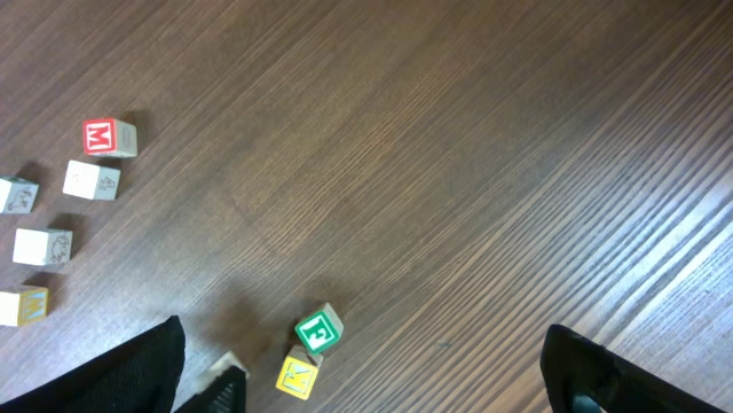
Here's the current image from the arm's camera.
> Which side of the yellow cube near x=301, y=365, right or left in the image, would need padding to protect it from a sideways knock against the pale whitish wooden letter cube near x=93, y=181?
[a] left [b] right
[a]
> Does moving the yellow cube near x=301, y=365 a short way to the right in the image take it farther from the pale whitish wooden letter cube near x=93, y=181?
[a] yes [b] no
[a]
